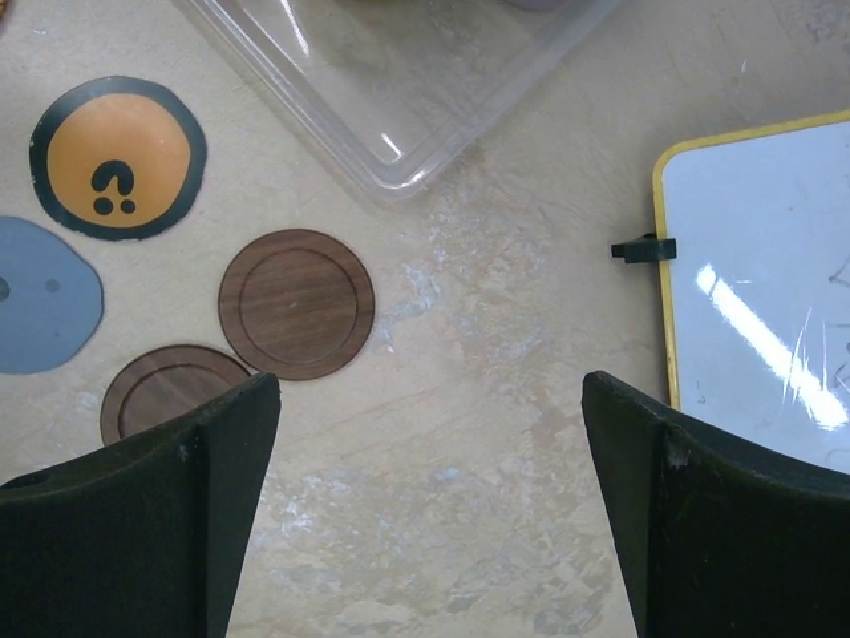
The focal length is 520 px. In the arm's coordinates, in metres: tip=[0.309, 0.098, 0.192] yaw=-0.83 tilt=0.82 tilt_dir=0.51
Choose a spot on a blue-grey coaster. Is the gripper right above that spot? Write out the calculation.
Blue-grey coaster: pixel (51, 291)
Going straight down, the gripper lands at: (362, 325)
Offset right in the picture ≈ -0.168 m
Offset up in the picture ≈ 0.022 m
Picture right, in the arm's axes = (cos(yaw), sin(yaw)) = (cos(-0.83), sin(-0.83)) = (0.675, -0.738)
Picture up, in the arm's axes = (-sin(yaw), cos(yaw)) = (0.738, 0.675)
Move = offset right · picture right + offset up · picture up = -0.168 · (0.675, -0.738) + 0.022 · (0.738, 0.675) = (-0.097, 0.139) m
Target = tip + move = (0.309, 0.098) + (-0.097, 0.139) = (0.212, 0.237) m
Length of the move = √((-0.097)² + 0.139²) = 0.169 m
Lined up (within 0.02 m)? 0.169 ≥ 0.02, so no
